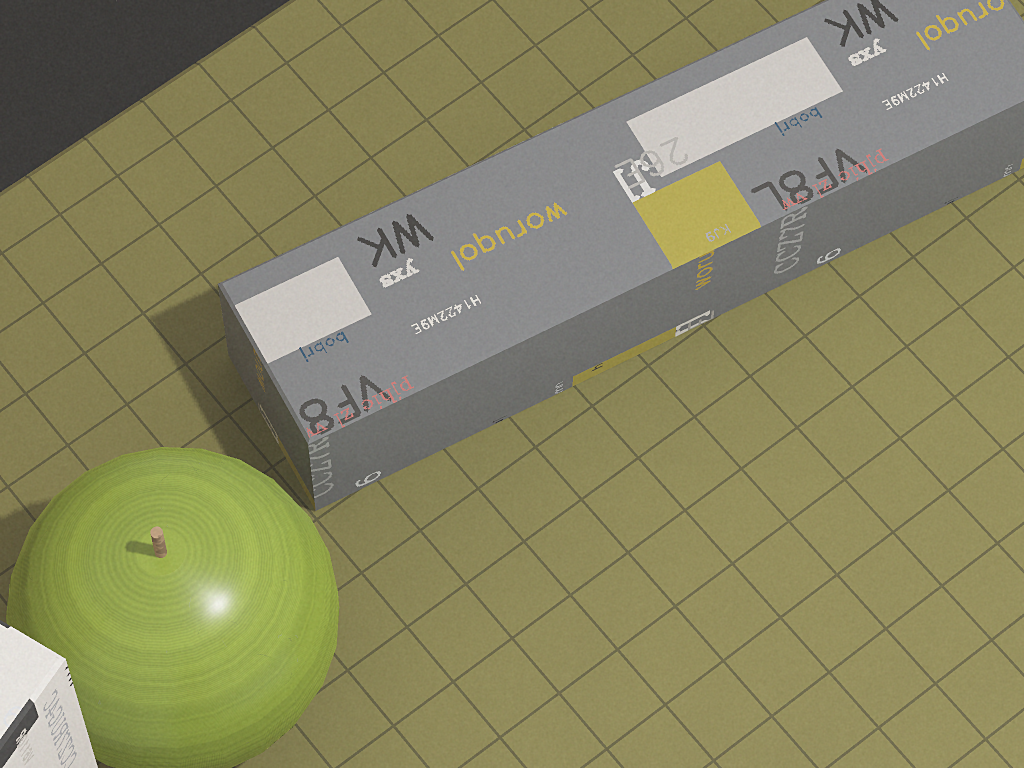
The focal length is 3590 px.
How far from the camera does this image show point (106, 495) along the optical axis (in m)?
0.734

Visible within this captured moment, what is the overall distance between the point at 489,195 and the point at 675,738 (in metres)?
0.126

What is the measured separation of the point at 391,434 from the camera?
0.783 meters

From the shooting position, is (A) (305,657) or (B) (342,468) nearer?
(A) (305,657)

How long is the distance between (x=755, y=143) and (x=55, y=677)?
0.289m

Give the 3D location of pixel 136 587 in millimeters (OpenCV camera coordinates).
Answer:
(-75, 41, 721)

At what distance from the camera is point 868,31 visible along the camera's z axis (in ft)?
2.655

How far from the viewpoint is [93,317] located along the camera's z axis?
0.818m

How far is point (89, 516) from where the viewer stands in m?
0.732

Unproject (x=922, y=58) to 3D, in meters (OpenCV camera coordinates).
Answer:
(0.092, -0.073, 0.806)

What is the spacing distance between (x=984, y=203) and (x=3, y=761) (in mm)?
351

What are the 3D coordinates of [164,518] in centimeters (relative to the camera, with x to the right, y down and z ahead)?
(-7.0, 2.7, 72.8)

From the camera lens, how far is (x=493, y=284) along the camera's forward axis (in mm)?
781

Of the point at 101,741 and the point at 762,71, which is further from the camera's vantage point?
the point at 762,71

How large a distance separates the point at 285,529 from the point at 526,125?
146 millimetres

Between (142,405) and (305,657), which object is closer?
(305,657)

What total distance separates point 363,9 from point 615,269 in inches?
4.42

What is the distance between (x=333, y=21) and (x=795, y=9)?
110mm

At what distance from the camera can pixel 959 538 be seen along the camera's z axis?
2.609ft

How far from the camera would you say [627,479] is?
2.629 ft

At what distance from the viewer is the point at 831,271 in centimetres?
82.4
